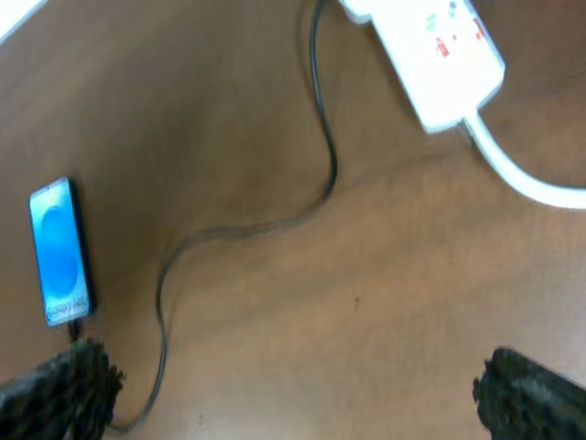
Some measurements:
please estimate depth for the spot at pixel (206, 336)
Approximately 15.0 inches.
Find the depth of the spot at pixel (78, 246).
Approximately 17.6 inches.
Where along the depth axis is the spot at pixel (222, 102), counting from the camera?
Approximately 15.7 inches.
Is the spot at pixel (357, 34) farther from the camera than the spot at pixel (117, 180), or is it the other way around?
The spot at pixel (117, 180).
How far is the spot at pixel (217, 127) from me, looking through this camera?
Approximately 15.7 inches.
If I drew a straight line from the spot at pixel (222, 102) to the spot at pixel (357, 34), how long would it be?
Approximately 5.7 inches.
